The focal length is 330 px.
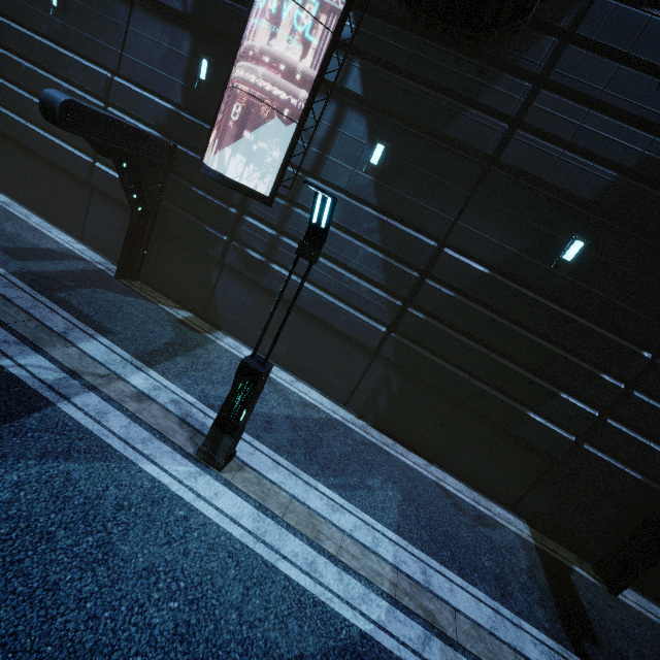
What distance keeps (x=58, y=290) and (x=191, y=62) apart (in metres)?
7.97

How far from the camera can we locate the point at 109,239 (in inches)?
491

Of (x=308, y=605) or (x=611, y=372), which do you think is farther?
(x=611, y=372)

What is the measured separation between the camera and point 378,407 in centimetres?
1080

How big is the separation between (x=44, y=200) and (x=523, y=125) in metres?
16.7

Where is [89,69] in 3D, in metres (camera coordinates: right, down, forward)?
(-8.02, -8.67, 10.98)

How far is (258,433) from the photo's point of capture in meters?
8.15

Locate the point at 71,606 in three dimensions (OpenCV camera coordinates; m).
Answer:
(-3.16, 3.39, 4.04)

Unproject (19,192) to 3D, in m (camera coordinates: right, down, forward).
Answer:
(-12.49, -5.53, 13.26)

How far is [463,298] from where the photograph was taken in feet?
30.3

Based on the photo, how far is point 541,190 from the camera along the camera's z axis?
27.3 feet

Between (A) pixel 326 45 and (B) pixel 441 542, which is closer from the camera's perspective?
(B) pixel 441 542

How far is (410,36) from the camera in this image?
8250 mm

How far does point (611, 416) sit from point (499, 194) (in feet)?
22.0

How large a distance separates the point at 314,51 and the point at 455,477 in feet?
43.1

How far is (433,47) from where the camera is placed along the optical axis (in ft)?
26.8

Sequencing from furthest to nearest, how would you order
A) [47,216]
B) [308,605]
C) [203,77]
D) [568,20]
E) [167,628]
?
[47,216], [203,77], [568,20], [308,605], [167,628]

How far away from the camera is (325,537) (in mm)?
6461

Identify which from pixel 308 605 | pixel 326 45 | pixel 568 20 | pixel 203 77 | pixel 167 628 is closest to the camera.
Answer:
pixel 167 628

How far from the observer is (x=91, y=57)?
36.4 feet

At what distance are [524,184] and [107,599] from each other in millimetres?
11403

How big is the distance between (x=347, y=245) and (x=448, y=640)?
9.06 m

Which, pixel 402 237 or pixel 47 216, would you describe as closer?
pixel 402 237
